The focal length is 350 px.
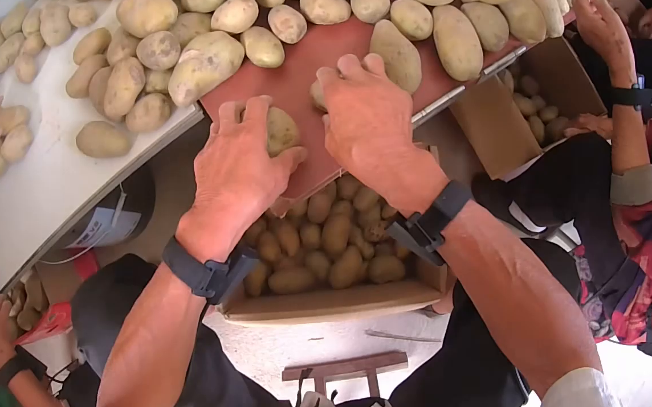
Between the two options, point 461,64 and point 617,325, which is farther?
point 617,325

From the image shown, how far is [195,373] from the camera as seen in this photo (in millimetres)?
357

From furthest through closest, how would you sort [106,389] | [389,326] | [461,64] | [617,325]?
[389,326] → [617,325] → [461,64] → [106,389]

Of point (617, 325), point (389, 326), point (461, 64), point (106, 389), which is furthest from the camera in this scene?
point (389, 326)

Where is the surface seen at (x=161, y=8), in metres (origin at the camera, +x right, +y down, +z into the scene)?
(-0.205, -0.254, 0.363)

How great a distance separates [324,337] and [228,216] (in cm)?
59.8

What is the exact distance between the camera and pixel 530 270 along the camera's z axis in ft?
0.823

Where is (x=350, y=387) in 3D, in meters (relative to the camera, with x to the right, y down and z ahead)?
(0.069, 0.457, 0.786)

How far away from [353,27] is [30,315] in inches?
35.47

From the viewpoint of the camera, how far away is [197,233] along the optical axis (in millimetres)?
287

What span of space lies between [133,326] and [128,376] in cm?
4.9

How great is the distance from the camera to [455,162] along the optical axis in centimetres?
83.5

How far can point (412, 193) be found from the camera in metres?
0.288

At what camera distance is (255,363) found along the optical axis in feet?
2.634

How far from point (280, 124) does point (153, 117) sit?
18.3 centimetres

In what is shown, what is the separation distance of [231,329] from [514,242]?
72.3cm

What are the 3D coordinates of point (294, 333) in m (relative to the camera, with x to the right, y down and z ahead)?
(-0.073, 0.316, 0.806)

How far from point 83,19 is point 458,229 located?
2.165ft

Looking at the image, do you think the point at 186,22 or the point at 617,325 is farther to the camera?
the point at 617,325

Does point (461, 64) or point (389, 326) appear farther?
point (389, 326)

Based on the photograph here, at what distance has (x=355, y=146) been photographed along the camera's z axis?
305 mm

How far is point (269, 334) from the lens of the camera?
808 mm

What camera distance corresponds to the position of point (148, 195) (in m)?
0.797
